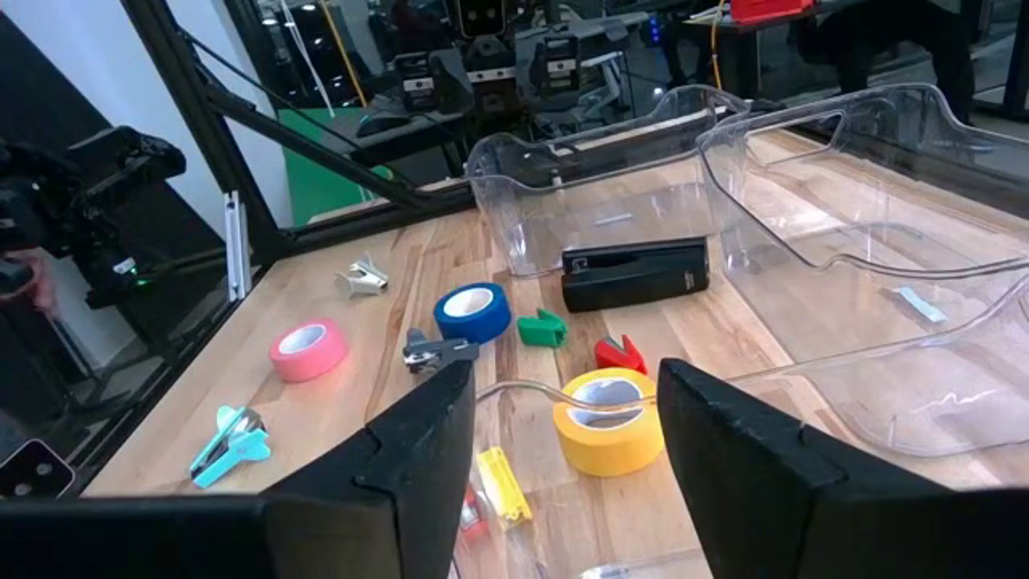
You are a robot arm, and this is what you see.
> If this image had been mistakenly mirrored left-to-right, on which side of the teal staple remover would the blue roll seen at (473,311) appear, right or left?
Left
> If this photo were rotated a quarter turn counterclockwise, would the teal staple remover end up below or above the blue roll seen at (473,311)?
Below
